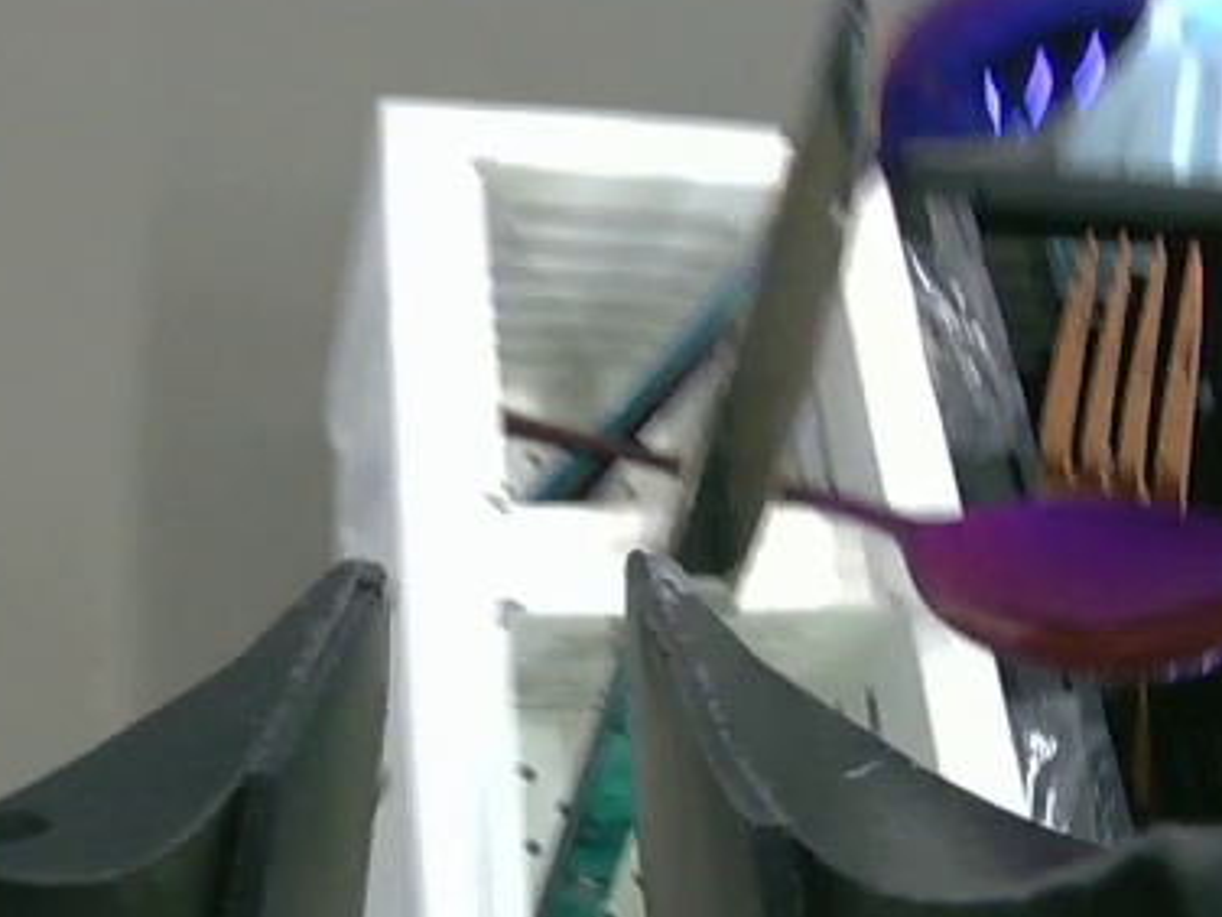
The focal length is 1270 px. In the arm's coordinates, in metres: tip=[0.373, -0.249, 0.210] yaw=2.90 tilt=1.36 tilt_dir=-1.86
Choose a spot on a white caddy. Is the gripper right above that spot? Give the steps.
White caddy: at (521, 229)
Spot straight below the gripper: (417, 722)
Gap right in the picture ~ 0.022 m
Gap up in the picture ~ 0.112 m
Picture right, in the arm's axes = (cos(yaw), sin(yaw)) = (cos(2.90), sin(2.90)) = (-0.971, 0.239)
Picture up, in the arm's axes = (-sin(yaw), cos(yaw)) = (-0.239, -0.971)
Move = gap right * picture right + gap up * picture up = 0.022 * (-0.971, 0.239) + 0.112 * (-0.239, -0.971) = (-0.048, -0.103) m
New position = tip + move = (0.373, -0.249) + (-0.048, -0.103) = (0.325, -0.352) m
Distance to move = sqrt((-0.048)**2 + (-0.103)**2) = 0.114 m
Lined up (within 0.02 m)? 0.114 >= 0.02, so no
